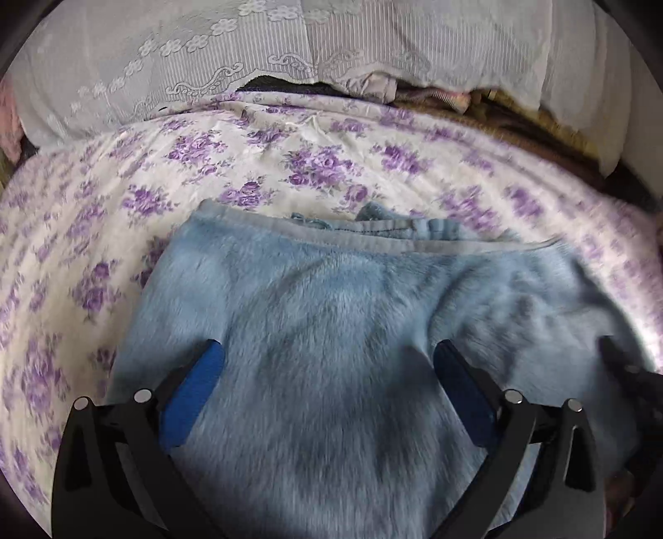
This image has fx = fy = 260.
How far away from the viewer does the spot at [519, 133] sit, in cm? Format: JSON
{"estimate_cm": 36.5}
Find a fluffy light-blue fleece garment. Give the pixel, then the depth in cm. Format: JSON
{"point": [352, 332], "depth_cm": 11.0}
